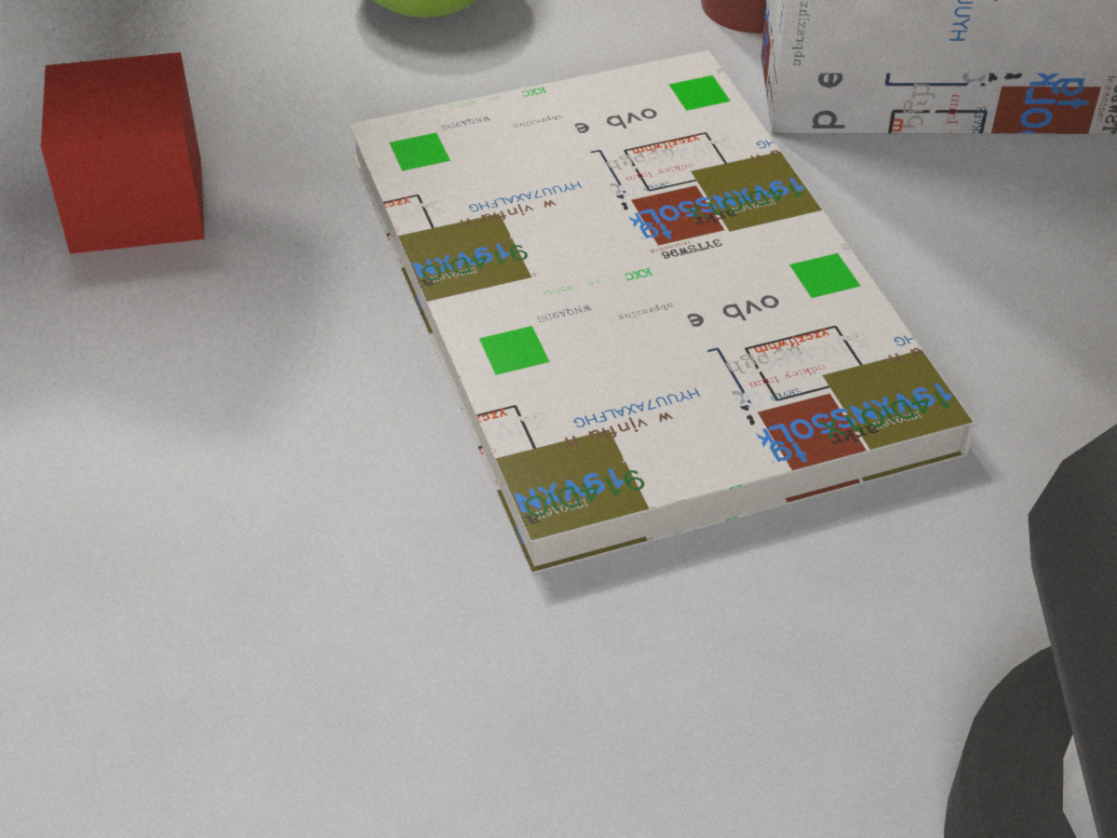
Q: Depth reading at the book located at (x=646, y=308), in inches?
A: 24.7
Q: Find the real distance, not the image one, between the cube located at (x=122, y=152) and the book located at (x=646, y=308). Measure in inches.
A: 8.1
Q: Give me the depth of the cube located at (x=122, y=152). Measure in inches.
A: 25.4
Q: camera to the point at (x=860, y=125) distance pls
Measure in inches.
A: 28.5
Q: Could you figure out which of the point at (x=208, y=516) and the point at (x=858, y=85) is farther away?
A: point at (x=858, y=85)
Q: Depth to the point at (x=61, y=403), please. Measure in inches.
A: 24.3
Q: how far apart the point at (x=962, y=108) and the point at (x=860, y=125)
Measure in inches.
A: 1.7
